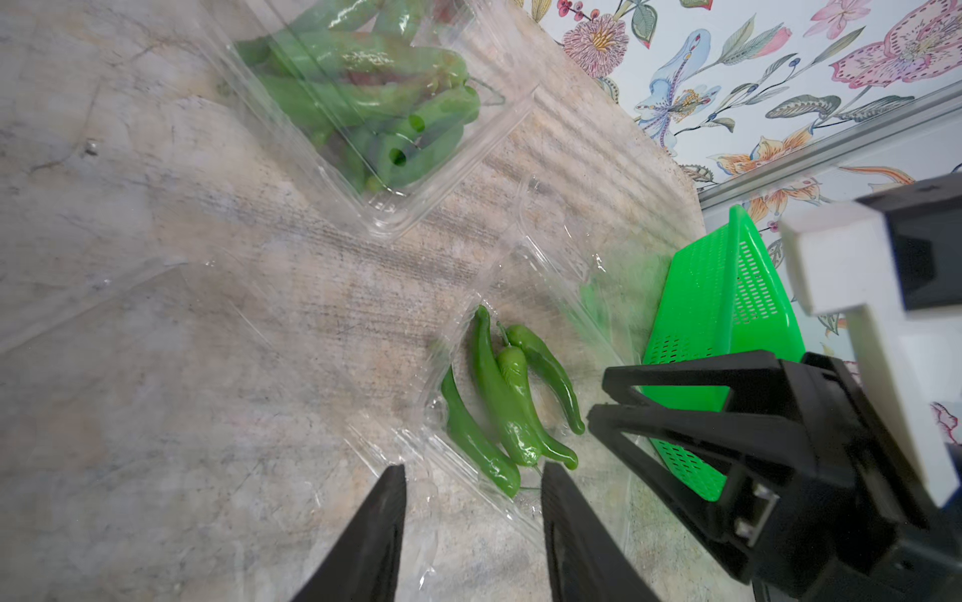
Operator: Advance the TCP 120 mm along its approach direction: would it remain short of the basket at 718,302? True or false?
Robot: true
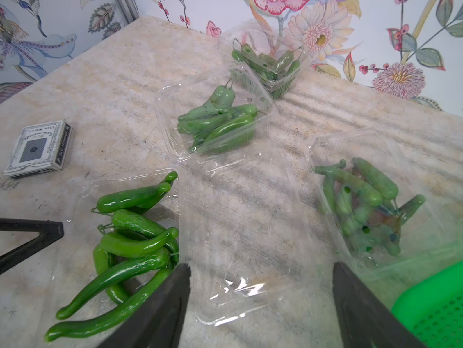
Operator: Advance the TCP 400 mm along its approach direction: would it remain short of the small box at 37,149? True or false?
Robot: false
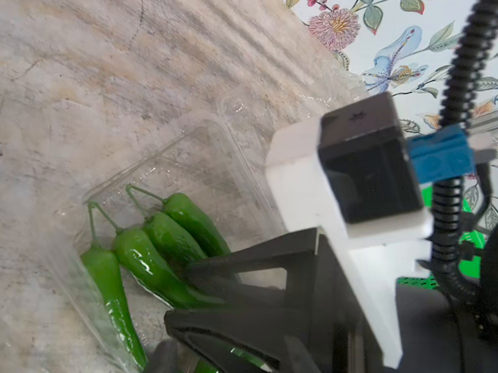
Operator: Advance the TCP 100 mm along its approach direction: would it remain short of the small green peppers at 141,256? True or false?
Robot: false
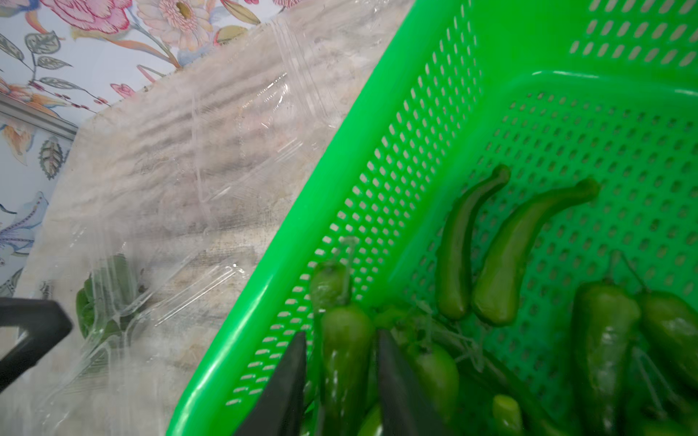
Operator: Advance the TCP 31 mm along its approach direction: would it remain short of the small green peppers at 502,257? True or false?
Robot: true
